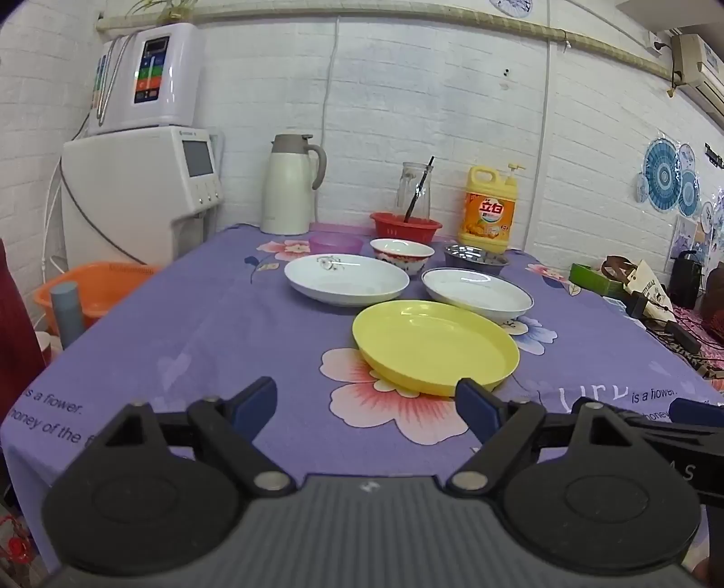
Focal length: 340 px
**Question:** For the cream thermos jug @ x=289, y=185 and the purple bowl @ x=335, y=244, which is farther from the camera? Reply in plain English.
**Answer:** It would be the cream thermos jug.

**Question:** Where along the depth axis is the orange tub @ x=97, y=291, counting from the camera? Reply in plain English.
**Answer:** 66.2 centimeters.

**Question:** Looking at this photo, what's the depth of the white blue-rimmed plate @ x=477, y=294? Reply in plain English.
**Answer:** Maybe 52.8 centimeters.

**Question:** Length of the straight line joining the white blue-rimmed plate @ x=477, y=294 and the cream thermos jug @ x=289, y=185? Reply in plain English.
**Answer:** About 52.0 centimeters apart.

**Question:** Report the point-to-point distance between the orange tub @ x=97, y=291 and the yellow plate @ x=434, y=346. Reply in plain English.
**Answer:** Somewhere around 84.6 centimeters.

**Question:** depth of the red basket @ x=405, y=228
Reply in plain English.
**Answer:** I'd estimate 78.1 centimeters.

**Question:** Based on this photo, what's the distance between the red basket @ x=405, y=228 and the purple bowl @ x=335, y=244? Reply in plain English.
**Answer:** Just about 25.4 centimeters.

